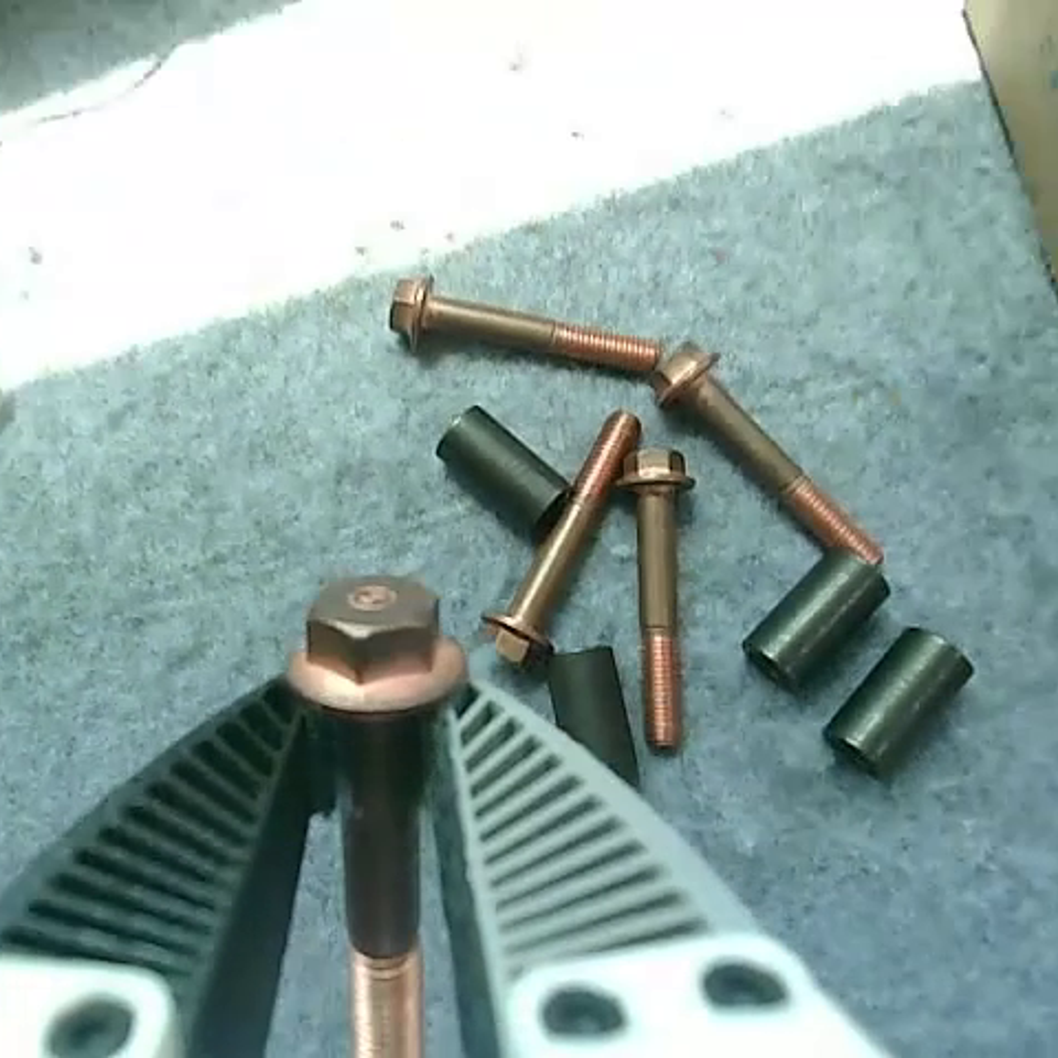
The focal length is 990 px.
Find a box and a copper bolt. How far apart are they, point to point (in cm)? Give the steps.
Box: at (1034, 45), depth: about 25.4 cm
Copper bolt: at (686, 384), depth: about 26.0 cm
Difference across the image: about 12.4 cm
Depth difference = 26.0 - 25.4 = 0.6 cm
Distance = sqrt(difference across the image^2 + depth difference^2) = sqrt(12.4^2 + 0.6^2) = 12.4 cm
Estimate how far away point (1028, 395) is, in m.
0.262
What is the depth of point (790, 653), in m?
0.242
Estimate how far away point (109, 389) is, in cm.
29.9
